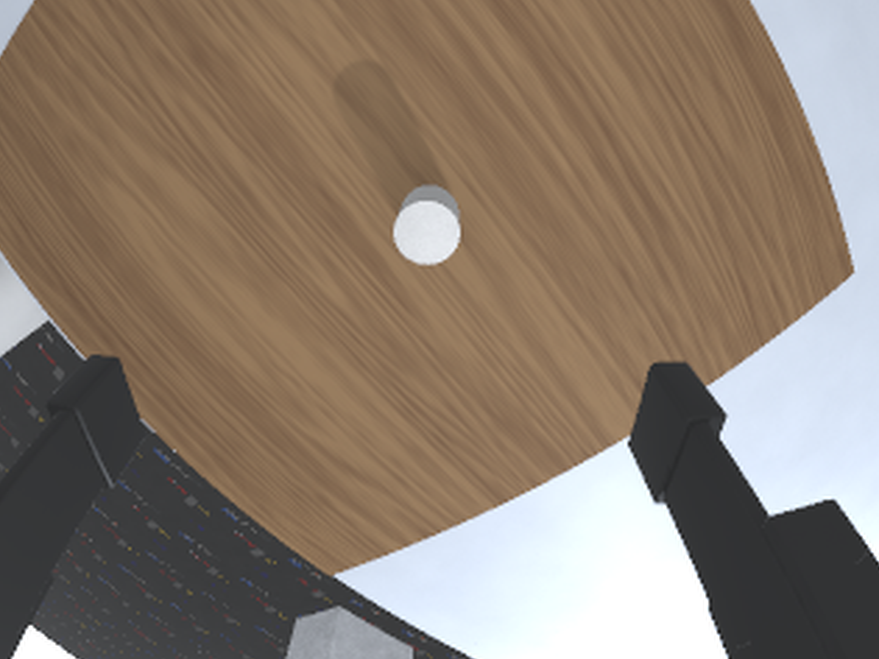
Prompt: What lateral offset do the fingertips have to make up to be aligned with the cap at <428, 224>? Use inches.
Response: right 0.4 in

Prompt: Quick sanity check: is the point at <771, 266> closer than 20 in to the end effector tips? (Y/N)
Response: Y

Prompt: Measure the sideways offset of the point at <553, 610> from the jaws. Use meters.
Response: right 0.097 m

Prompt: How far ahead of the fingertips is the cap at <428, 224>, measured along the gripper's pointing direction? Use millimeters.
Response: 73 mm

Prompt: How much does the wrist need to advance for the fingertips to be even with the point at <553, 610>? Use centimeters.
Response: 9.0 cm

